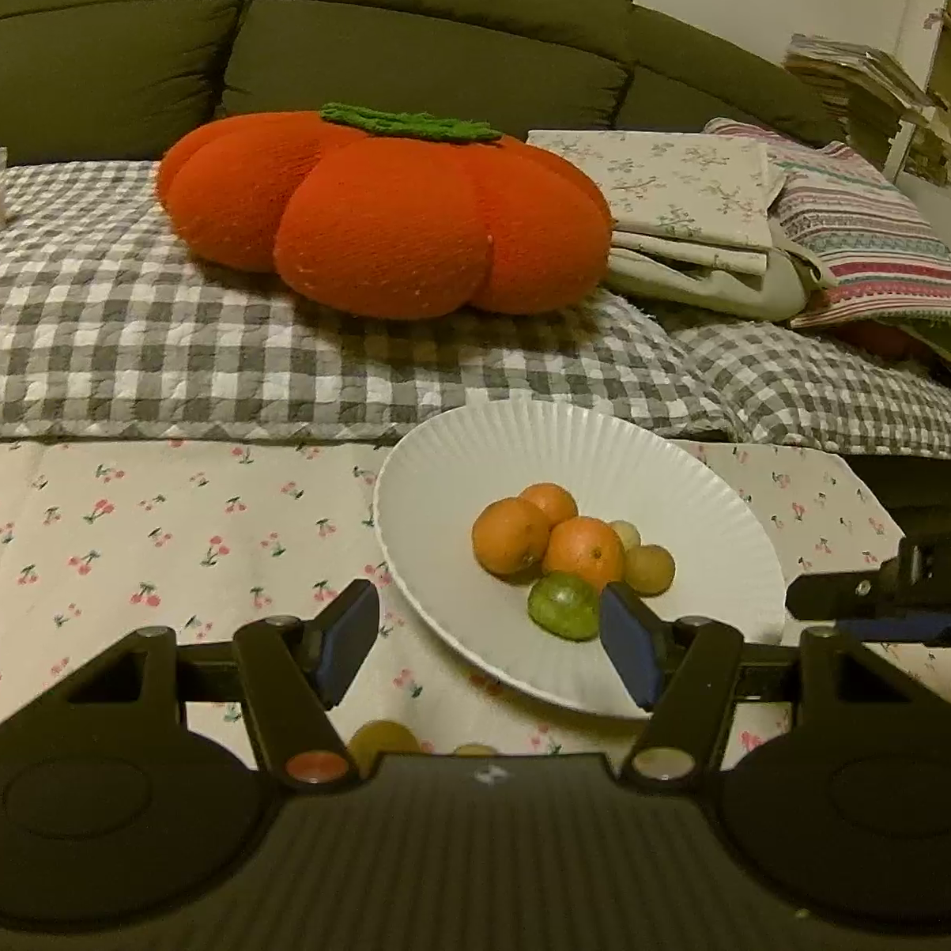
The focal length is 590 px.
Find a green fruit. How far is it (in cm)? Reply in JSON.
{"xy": [560, 599], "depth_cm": 24.7}
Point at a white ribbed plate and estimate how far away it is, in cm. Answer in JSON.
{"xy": [473, 456], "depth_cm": 32.7}
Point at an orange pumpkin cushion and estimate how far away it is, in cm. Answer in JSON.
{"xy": [376, 224], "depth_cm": 30.6}
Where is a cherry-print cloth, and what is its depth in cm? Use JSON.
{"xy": [7, 560], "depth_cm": 21.5}
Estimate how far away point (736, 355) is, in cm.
53.2
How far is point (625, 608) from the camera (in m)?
0.119
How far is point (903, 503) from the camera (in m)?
0.616
